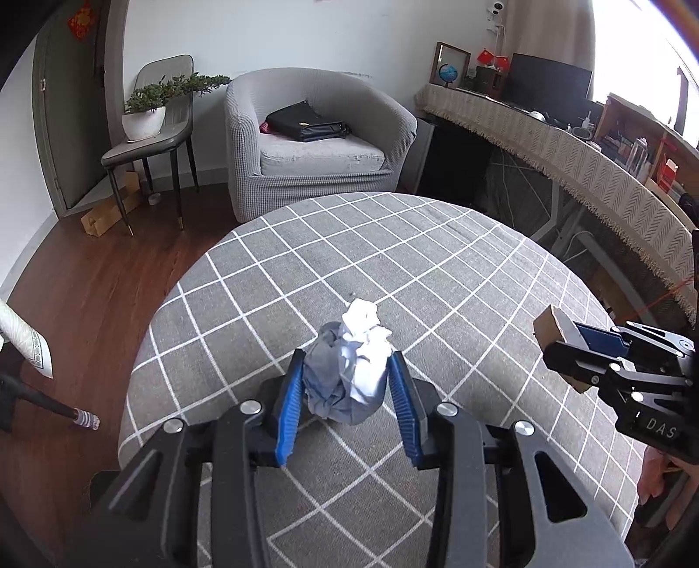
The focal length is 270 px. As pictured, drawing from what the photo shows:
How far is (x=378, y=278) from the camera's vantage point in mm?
208

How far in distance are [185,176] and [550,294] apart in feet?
5.418

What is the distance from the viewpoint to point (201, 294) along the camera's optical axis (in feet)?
0.562

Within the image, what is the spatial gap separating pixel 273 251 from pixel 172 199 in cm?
141.5

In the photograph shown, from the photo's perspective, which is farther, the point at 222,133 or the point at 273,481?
the point at 222,133

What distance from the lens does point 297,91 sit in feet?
3.365

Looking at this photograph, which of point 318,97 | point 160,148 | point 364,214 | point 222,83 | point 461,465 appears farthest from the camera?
point 318,97

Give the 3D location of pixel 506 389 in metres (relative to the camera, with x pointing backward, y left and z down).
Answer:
(-0.150, -0.107, 0.068)

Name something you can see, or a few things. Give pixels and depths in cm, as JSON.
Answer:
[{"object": "crumpled white-and-grey paper wad", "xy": [349, 371], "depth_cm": 9.4}]

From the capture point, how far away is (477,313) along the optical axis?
0.196 meters

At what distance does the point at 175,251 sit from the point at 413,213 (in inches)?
39.43

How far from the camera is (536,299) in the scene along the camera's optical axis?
0.218m

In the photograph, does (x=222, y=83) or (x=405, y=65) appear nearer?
(x=222, y=83)

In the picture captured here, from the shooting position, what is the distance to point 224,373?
0.446 ft

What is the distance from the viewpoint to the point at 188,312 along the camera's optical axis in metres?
0.159

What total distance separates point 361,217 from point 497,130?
0.990 metres

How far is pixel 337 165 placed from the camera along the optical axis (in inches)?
34.66

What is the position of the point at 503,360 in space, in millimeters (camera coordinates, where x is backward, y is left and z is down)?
(-166, -113, 51)
